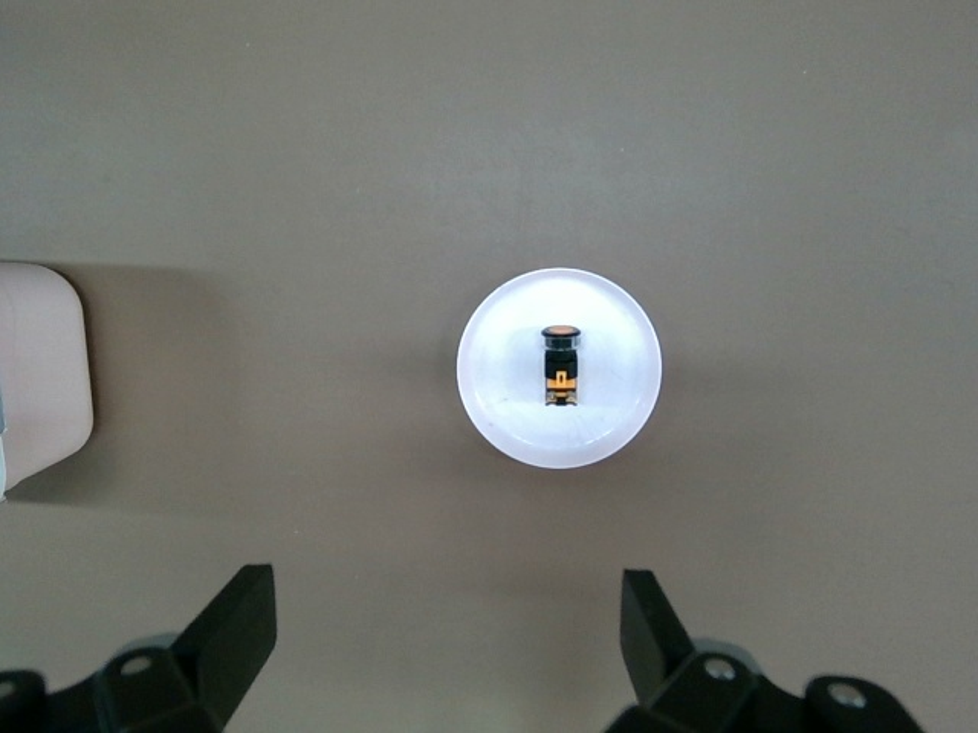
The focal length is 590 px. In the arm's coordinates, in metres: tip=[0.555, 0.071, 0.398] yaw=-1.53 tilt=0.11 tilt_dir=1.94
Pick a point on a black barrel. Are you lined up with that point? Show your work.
Black barrel: pixel (561, 364)
Spot straight below the gripper: (523, 367)
Gap right in the picture ≈ 0.034 m
Gap up in the picture ≈ 0.009 m
Picture right, in the arm's axes = (cos(yaw), sin(yaw)) = (cos(-1.53), sin(-1.53)) = (0.041, -0.999)
Picture up, in the arm's axes = (-sin(yaw), cos(yaw)) = (0.999, 0.041)
Move = gap right × picture right + gap up × picture up = 0.034 × (0.041, -0.999) + 0.009 × (0.999, 0.041) = (0.010, -0.034) m
Target = tip + move = (0.555, 0.071) + (0.010, -0.034) = (0.565, 0.037) m
Distance to move = √(0.010² + (-0.034)²) = 0.035 m
Lined up (within 0.02 m)? 0.035 ≥ 0.02, so no
